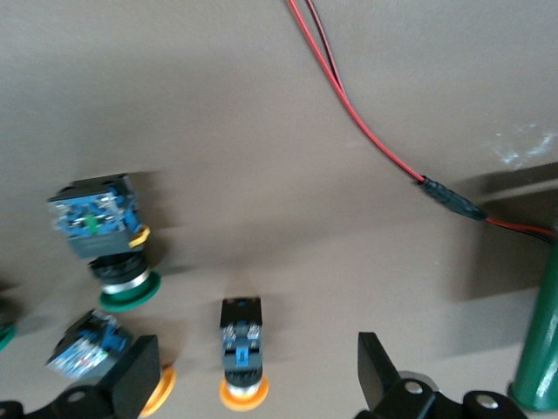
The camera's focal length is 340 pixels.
Measured point to point, the yellow-capped button at (241, 353) and the spot at (179, 239) are 92 mm apart.
Looking through the camera, the green-capped button at (104, 236) is about 190 mm away.
Comparing the spot at (452, 214) with the spot at (533, 92), the nearer to the camera is the spot at (533, 92).
The estimated depth of the yellow-capped button at (241, 353) from the camera is 238 mm.
The depth of the spot at (224, 239) is 231 mm.
The spot at (432, 188) appears at a camera distance of 221 mm.
The straight-line distance between the green-capped button at (104, 236) and the spot at (51, 395) is 197 mm.
